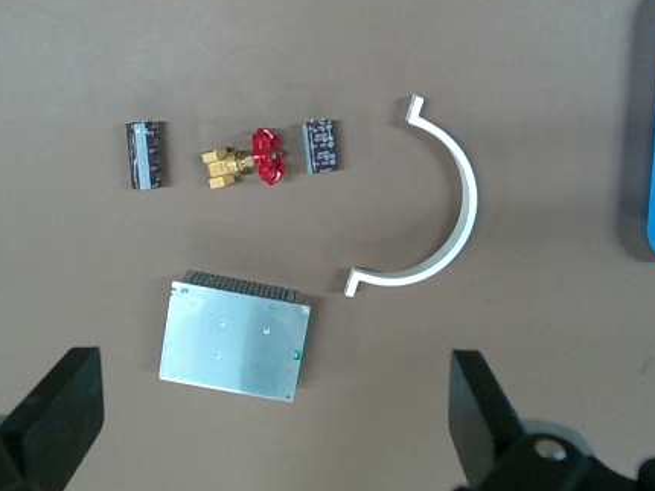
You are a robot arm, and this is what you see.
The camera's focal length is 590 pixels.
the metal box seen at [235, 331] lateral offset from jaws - 2.4 inches to the left.
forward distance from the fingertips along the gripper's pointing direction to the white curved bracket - 15.1 inches.
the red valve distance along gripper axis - 14.3 inches.
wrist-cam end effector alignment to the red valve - 1.2 inches to the left and 1.7 inches up.
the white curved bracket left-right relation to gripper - Right.
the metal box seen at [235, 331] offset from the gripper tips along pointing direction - 14.6 inches.
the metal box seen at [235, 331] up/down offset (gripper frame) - 5.1 inches down.
